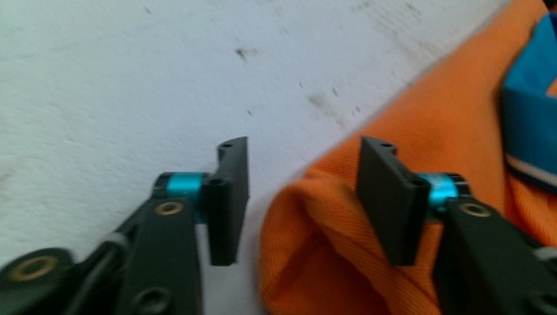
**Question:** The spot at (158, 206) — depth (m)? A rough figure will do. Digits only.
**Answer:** 0.07

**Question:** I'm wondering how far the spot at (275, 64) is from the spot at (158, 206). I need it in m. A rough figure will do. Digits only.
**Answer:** 0.12

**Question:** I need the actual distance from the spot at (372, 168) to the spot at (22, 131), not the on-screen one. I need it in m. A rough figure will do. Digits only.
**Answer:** 0.13

